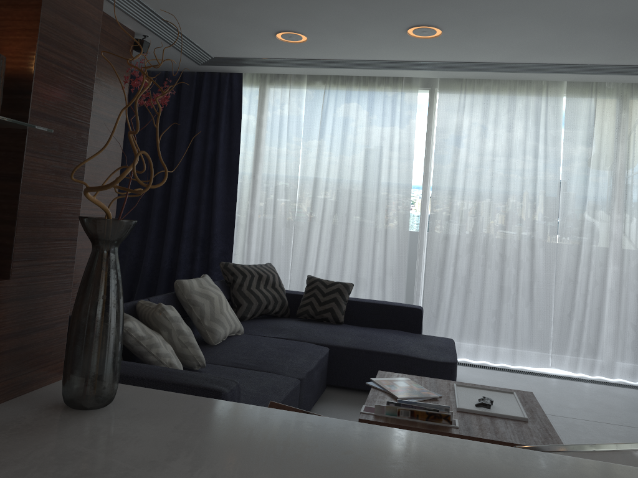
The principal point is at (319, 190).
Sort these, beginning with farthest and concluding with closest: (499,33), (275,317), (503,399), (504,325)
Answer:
(504,325)
(275,317)
(499,33)
(503,399)

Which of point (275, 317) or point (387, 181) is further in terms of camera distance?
point (387, 181)

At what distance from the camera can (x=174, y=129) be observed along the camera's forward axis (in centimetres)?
571

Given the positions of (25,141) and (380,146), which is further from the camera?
(380,146)

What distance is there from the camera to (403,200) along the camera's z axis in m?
5.21

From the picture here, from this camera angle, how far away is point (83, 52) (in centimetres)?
112

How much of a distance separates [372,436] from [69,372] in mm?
5806

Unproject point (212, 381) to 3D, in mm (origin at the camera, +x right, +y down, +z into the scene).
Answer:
(-395, 712, 2047)

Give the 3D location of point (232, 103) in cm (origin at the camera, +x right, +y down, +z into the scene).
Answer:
(-87, -87, 555)

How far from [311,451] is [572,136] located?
4.67m

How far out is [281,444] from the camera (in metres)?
0.90

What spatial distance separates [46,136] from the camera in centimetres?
103

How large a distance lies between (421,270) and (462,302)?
1.56 ft

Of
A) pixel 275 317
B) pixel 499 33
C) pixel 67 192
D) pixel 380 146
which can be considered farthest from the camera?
pixel 380 146

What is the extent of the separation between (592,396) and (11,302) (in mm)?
4292

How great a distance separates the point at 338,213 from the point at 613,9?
2861mm

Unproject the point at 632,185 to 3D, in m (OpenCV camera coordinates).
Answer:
(2.72, -0.04, 4.79)

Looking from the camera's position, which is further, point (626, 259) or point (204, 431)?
point (626, 259)

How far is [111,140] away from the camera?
4306 mm

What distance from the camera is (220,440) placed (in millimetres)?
890

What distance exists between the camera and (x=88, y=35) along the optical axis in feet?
3.72

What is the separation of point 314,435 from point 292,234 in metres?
4.46

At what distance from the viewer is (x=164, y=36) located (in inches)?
179
